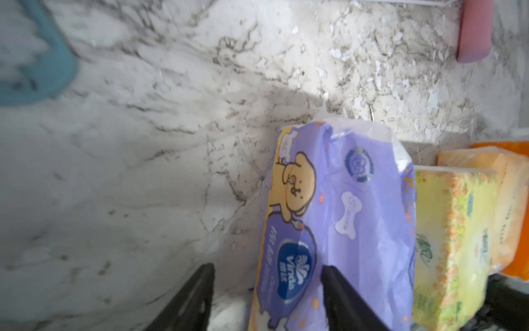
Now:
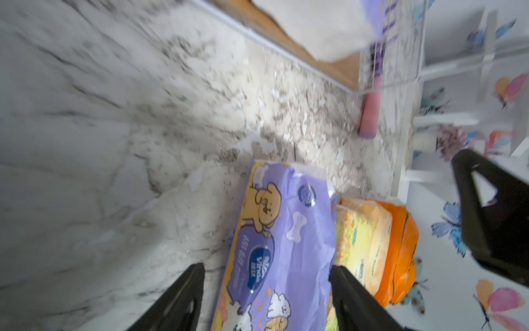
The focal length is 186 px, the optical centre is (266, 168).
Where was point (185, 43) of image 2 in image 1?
[231, 41]
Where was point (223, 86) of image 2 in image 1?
[277, 71]
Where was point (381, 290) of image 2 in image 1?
[518, 259]
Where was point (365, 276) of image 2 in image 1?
[491, 248]
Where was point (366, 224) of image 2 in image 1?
[486, 183]
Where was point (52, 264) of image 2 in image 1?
[184, 273]
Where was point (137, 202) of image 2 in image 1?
[228, 212]
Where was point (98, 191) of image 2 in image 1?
[198, 211]
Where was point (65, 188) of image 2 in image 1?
[176, 215]
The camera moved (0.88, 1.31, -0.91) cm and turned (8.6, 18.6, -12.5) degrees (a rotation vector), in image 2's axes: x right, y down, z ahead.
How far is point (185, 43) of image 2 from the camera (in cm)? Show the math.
In image 1: (231, 41)
Lens distortion: small, but non-square pixels can throw off triangulation
Depth by eye ~ 10.9 cm
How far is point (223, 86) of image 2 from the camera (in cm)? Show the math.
In image 1: (277, 71)
Lens distortion: small, but non-square pixels can throw off triangulation
Depth by eye ~ 12.9 cm
